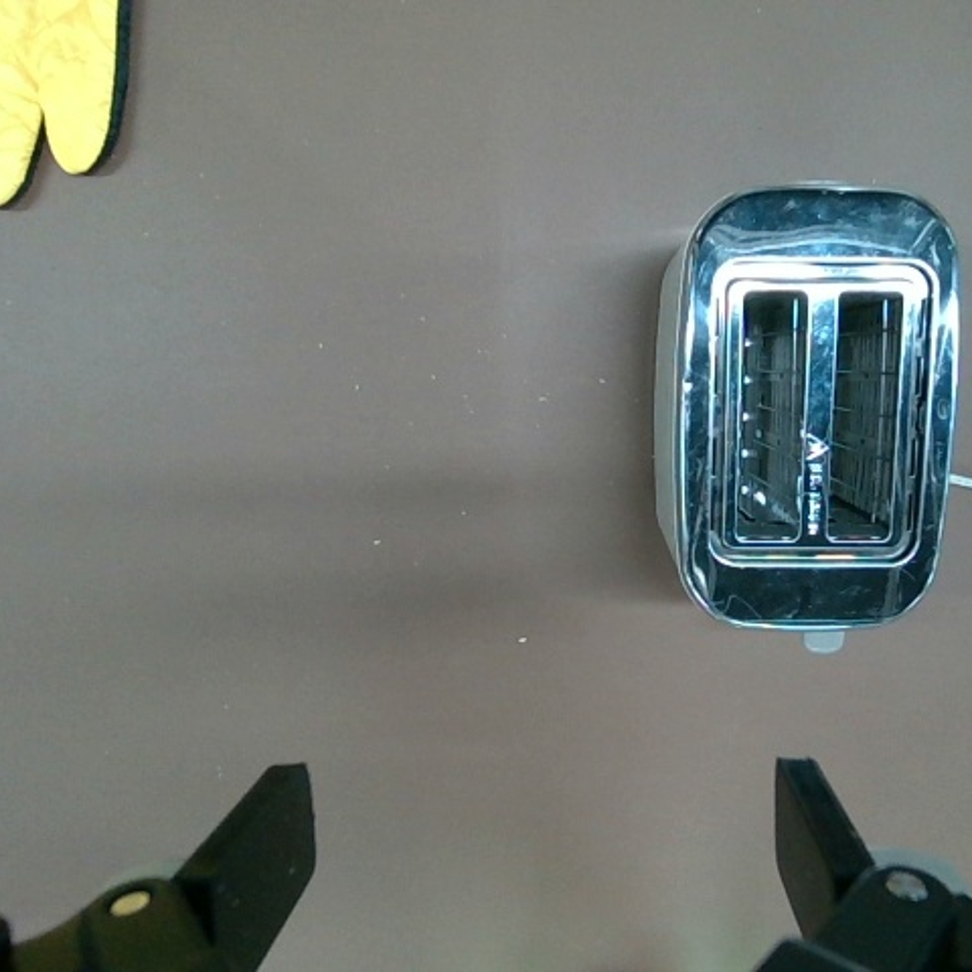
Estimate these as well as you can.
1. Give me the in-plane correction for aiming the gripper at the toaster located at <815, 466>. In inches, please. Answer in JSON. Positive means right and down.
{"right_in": 5.4, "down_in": -1.6}
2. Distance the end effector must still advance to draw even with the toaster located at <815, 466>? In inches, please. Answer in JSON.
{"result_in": 11.1}
